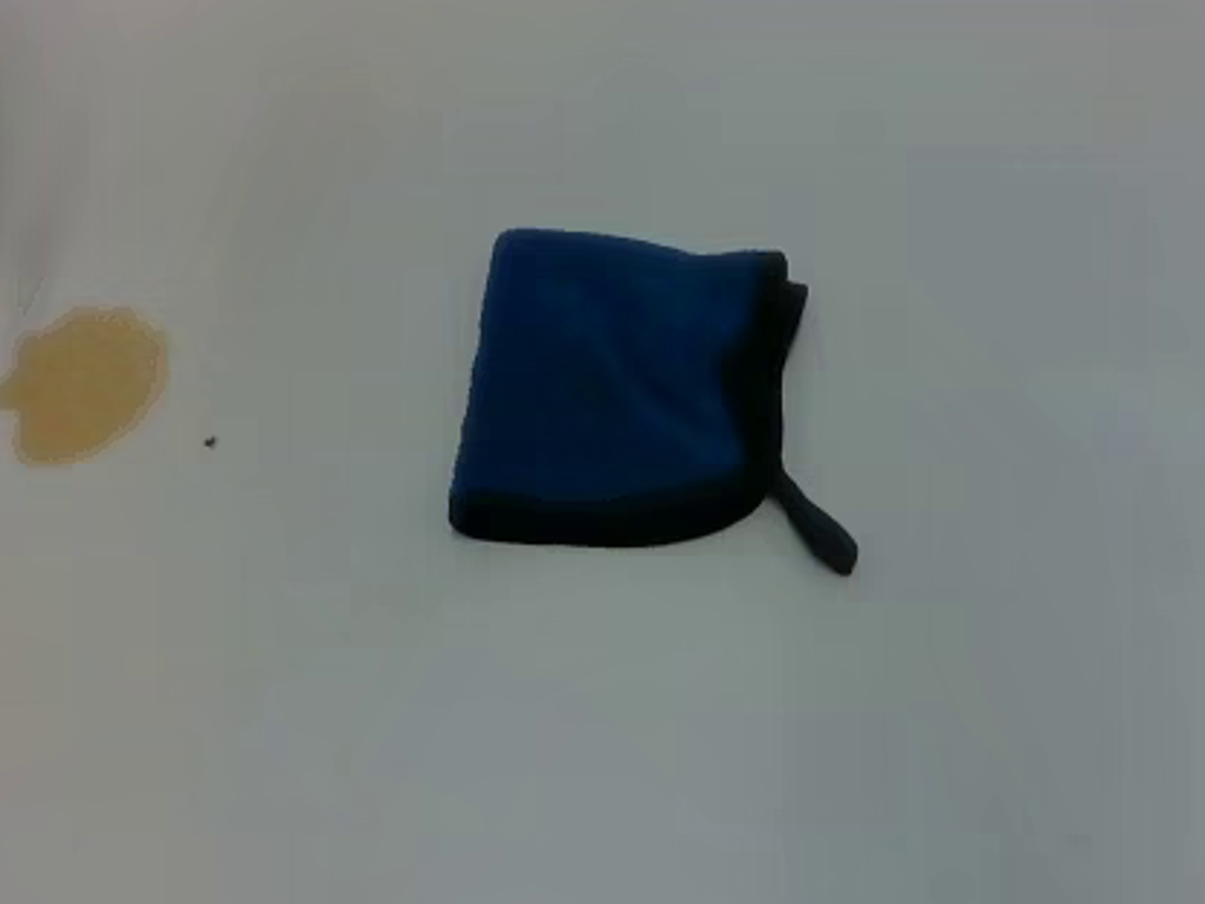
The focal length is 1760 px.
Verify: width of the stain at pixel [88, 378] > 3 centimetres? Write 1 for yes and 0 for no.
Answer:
1
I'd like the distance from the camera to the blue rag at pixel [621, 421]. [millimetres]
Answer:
Its depth is about 579 millimetres.
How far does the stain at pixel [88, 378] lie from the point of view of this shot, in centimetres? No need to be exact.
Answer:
Its depth is about 60 centimetres.
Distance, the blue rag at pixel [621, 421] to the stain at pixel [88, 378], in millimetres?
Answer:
Around 184 millimetres.
